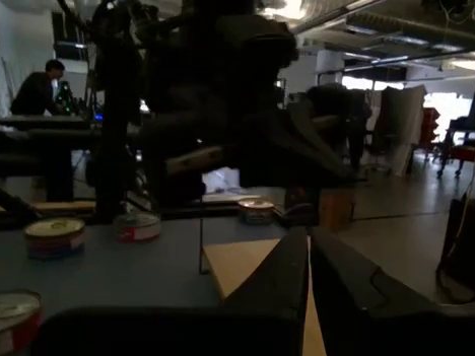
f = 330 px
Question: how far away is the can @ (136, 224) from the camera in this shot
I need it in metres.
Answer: 0.622m

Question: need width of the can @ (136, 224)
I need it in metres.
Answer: 0.080m

